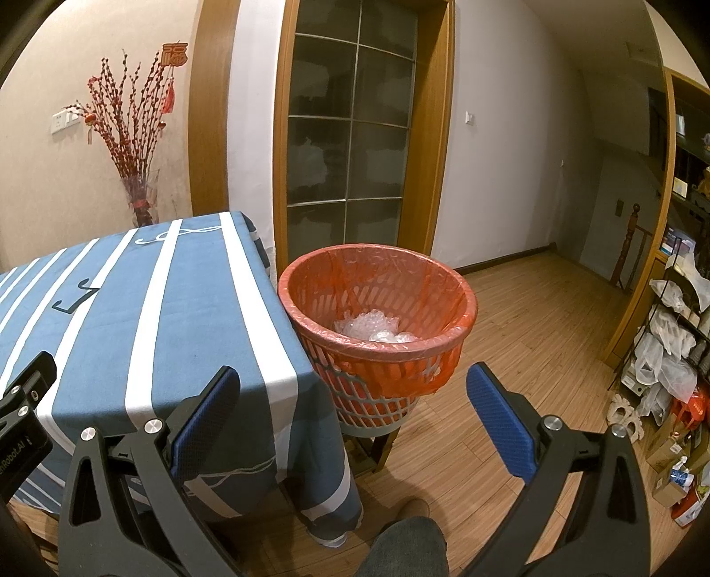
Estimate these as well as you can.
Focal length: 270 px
Along the camera's viewing axis, point (145, 411) is 15.7 cm out.
Measured point to point, point (382, 136) and point (409, 374) are 162.1 cm apart.
Along the camera's viewing axis, point (409, 374) is 29.8 cm out.
Point (382, 136) appears at a camera distance of 152.5 cm.
From the lens, point (491, 286) is about 200.2 cm away.
Point (282, 399) sits 21.6 cm from the camera.
